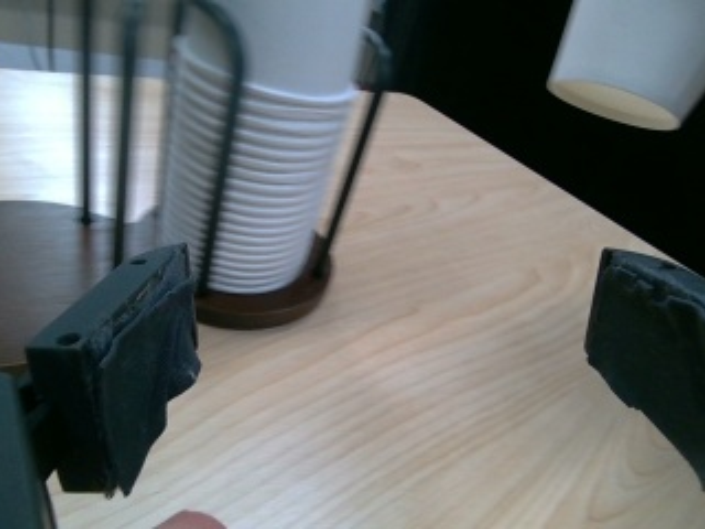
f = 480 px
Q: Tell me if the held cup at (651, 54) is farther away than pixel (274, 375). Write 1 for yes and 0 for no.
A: 0
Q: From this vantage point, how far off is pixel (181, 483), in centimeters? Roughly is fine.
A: Roughly 16 cm.
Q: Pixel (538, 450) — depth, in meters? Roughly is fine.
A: Somewhere near 0.22 m.
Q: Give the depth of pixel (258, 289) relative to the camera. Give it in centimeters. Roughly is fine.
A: 23 cm, roughly.
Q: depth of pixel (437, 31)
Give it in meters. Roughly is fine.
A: Estimated at 1.31 m.
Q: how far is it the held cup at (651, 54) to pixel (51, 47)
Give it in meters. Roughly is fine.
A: Best guess: 1.52 m.
